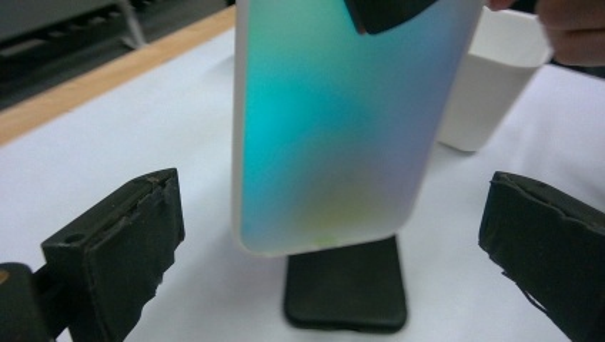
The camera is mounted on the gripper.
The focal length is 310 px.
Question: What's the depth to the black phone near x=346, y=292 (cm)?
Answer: around 19.5 cm

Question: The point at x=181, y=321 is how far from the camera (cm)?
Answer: around 19.3 cm

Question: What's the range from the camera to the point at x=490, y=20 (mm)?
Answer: around 290 mm

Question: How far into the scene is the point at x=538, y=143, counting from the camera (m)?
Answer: around 0.304 m

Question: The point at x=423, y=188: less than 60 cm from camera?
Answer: yes

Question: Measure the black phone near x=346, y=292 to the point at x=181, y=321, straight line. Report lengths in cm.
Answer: around 10.4 cm

